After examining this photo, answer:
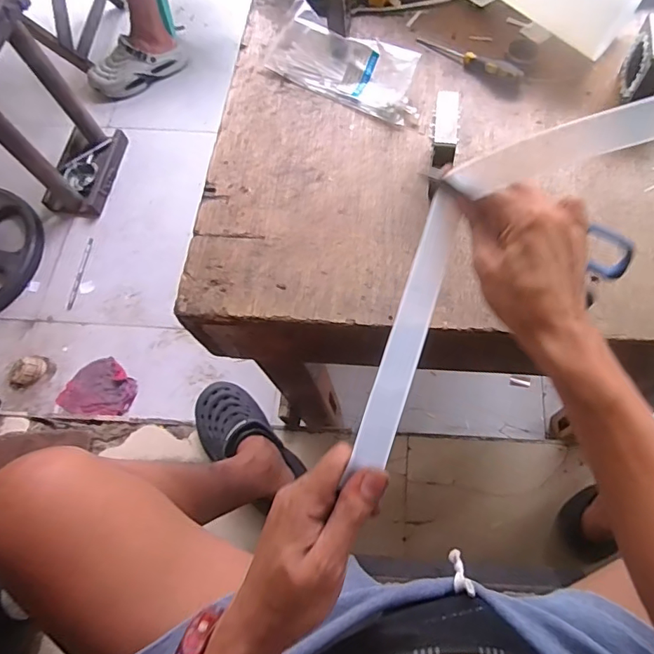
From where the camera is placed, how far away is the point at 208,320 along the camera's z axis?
48.4 centimetres

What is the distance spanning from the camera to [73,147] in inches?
56.74

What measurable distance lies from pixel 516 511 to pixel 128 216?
3.909 ft

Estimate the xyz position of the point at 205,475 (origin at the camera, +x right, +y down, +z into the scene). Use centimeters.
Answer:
(-14.3, 18.1, 61.7)

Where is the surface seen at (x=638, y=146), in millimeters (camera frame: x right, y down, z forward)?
(352, -204, 496)

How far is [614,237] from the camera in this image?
0.343 meters

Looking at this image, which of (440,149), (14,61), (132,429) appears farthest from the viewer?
(14,61)

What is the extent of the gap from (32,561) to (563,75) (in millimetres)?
696

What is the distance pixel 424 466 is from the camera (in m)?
0.867

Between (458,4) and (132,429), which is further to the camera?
(132,429)

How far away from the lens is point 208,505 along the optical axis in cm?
62.3

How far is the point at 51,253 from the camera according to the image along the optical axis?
137.5 centimetres

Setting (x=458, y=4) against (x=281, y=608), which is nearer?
(x=281, y=608)

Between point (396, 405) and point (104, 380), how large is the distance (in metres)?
1.054

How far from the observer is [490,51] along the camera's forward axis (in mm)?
575

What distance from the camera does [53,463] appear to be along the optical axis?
441 mm

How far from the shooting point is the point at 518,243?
0.307 meters

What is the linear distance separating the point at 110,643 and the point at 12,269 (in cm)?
119.7

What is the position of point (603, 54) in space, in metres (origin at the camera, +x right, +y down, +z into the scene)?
(0.344, -0.339, 0.550)

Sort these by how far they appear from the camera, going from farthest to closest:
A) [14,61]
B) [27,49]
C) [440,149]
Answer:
[14,61] → [27,49] → [440,149]

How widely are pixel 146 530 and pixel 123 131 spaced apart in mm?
1306

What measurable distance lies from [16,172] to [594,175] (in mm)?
1606

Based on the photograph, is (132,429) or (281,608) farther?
(132,429)
